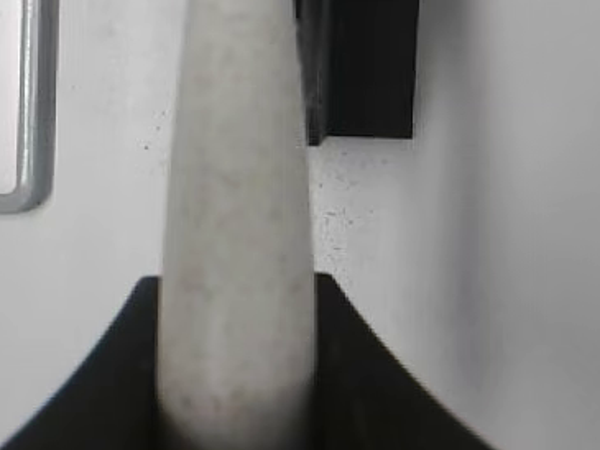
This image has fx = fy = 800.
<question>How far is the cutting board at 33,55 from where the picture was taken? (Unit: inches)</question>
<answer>About 11.4 inches.</answer>
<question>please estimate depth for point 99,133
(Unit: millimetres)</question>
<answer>298 millimetres or so.</answer>
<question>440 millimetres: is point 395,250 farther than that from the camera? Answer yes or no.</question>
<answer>no</answer>
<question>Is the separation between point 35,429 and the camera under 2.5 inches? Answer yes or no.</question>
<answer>no</answer>
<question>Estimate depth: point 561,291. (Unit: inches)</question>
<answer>I'd estimate 11.7 inches.</answer>
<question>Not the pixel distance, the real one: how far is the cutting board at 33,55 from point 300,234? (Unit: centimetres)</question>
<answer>Around 22.8 centimetres, point to point.</answer>
